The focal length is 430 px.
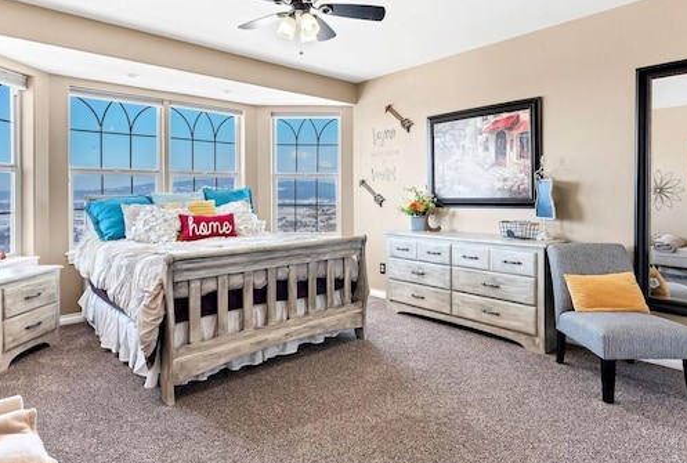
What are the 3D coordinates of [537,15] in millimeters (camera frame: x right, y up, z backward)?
(1499, 1673, -3188)

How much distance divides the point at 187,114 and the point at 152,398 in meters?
3.26

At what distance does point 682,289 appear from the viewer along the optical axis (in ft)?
9.47

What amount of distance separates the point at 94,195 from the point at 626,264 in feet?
15.3

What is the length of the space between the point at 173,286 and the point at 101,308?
133 cm

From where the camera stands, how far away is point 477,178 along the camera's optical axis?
4036 millimetres

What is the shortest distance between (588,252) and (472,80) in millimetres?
1954

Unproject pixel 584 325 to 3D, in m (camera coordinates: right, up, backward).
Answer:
(1.45, -0.56, -2.59)

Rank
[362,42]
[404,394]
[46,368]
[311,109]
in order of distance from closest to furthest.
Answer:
[404,394] → [46,368] → [362,42] → [311,109]

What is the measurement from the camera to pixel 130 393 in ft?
8.64

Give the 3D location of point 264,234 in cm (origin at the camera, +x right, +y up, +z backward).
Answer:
(-77, -2, -420)

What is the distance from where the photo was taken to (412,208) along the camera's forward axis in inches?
170

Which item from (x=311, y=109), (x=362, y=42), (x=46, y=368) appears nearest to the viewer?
(x=46, y=368)

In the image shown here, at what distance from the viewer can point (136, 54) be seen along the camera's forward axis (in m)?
3.47

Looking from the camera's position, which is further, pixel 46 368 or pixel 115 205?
pixel 115 205

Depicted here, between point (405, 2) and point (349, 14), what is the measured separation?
70 centimetres

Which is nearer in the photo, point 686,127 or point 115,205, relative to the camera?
point 686,127

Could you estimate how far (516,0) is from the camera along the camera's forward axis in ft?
9.60

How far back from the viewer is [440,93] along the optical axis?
4.29 metres

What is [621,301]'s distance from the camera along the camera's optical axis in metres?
2.76

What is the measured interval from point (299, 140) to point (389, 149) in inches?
47.2

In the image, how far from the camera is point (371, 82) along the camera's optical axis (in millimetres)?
4983
